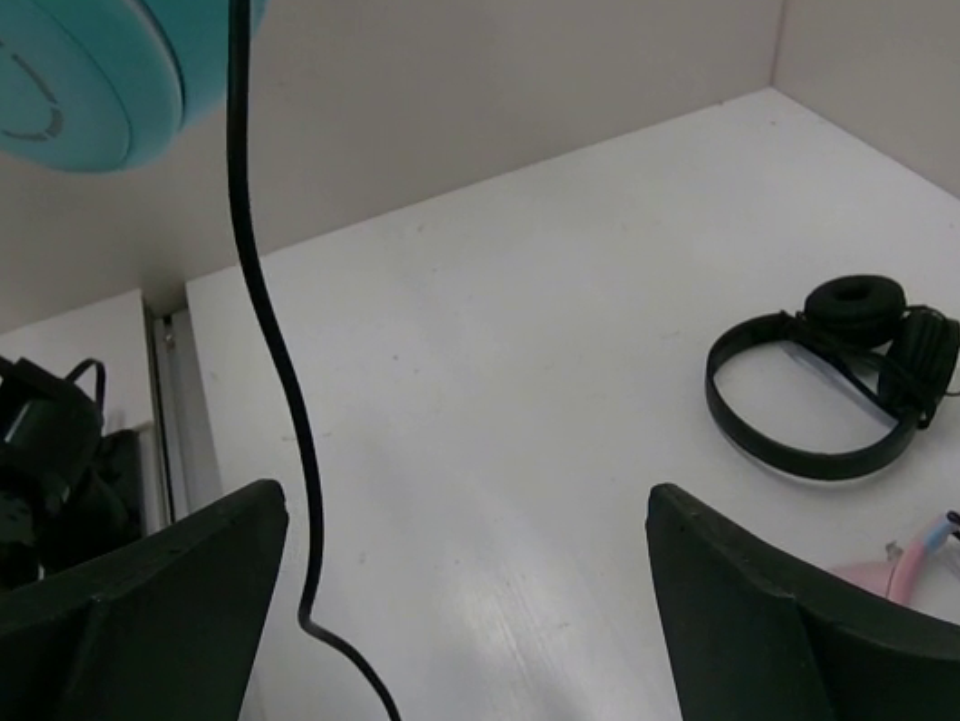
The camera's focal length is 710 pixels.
[request] Determine if the teal ear cup at pixel [58, 60] is positioned left of the end effector. Answer in JSON.
[reply] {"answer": true}
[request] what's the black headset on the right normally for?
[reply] listening to audio
[request] Work out how far the teal ear cup at pixel [58, 60] is from the camera's viewpoint. In inches, please. Answer in JSON.
[reply] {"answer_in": 5.1}
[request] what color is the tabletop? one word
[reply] white
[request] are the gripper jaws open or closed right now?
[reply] open, apart
